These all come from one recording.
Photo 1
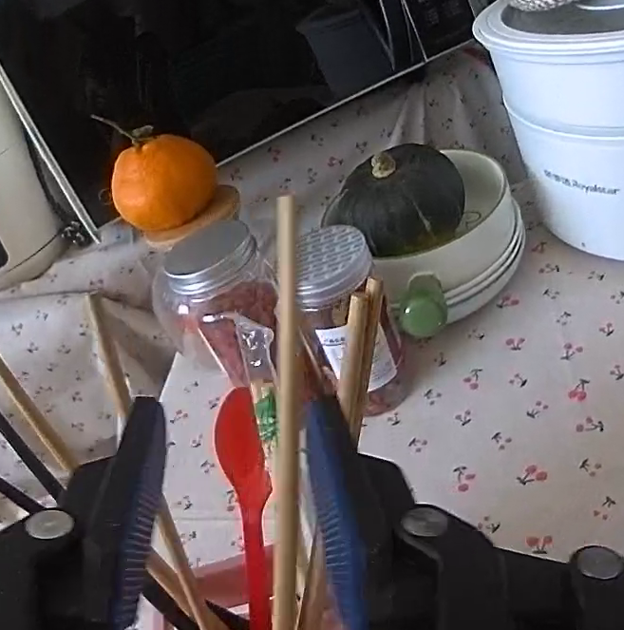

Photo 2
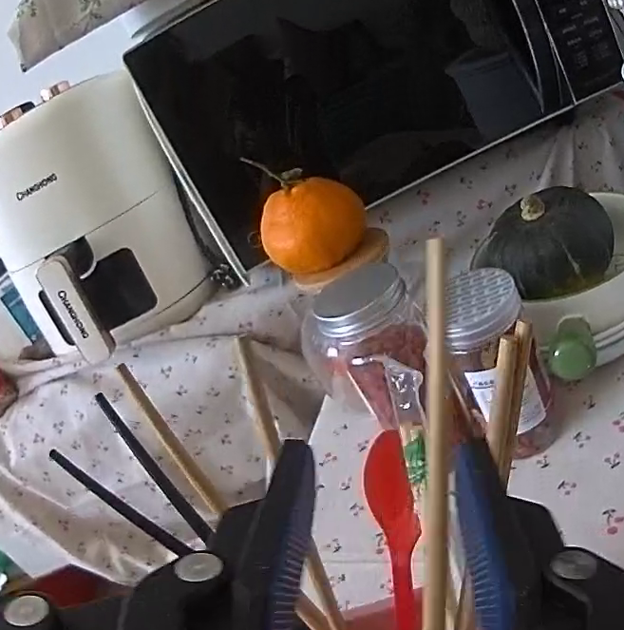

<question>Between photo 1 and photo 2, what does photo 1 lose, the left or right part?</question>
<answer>left</answer>
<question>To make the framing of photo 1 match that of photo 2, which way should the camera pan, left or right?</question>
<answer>left</answer>
